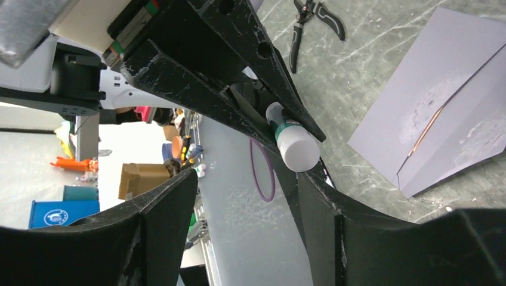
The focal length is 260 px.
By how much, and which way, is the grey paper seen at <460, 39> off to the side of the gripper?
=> 25.0 cm right
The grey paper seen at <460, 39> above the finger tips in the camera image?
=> yes
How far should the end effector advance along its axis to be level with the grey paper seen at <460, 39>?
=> 21.3 cm
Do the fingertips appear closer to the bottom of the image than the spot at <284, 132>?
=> yes
